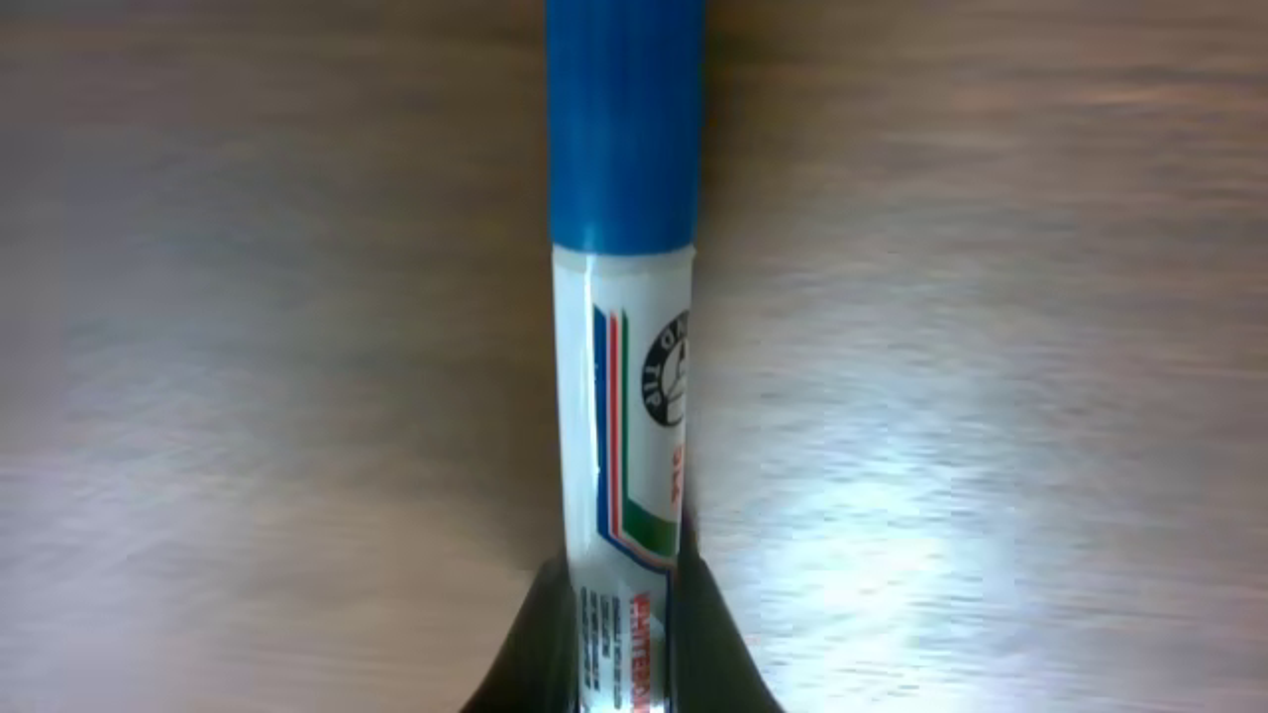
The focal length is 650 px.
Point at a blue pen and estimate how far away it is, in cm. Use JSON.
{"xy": [623, 42], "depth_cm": 6.0}
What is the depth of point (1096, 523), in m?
0.094
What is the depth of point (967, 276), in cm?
8.0
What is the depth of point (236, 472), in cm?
9.7
